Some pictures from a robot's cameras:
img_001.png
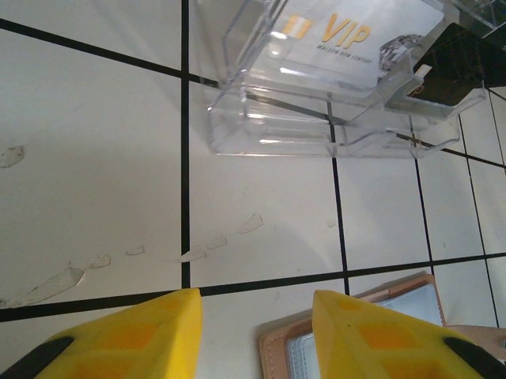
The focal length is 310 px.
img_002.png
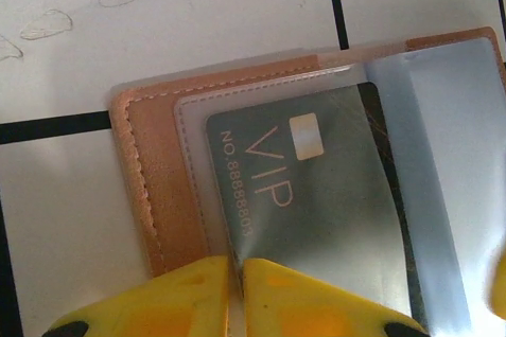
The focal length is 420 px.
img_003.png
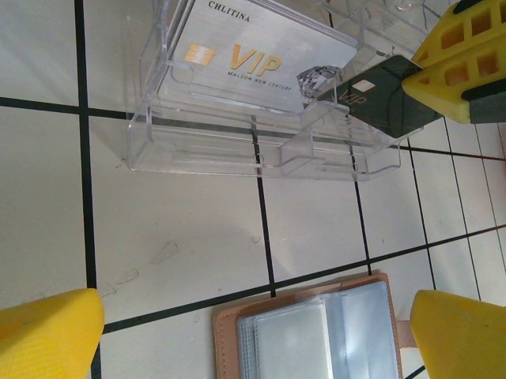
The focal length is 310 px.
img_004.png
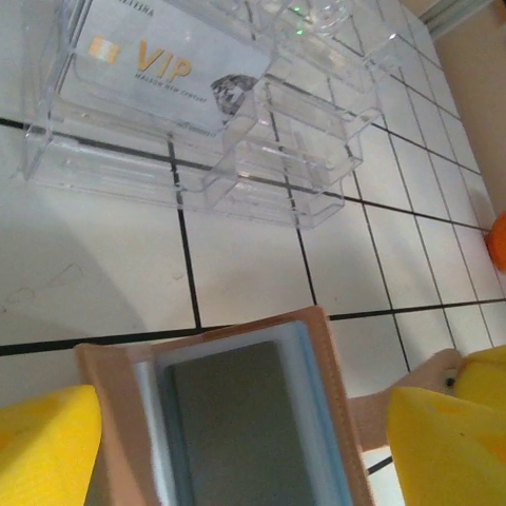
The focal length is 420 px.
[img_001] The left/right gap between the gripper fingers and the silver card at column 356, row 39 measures 46 mm right.
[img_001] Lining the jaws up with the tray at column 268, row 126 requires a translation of 8 mm right and 28 mm up.
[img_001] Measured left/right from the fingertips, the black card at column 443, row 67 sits 110 mm right.
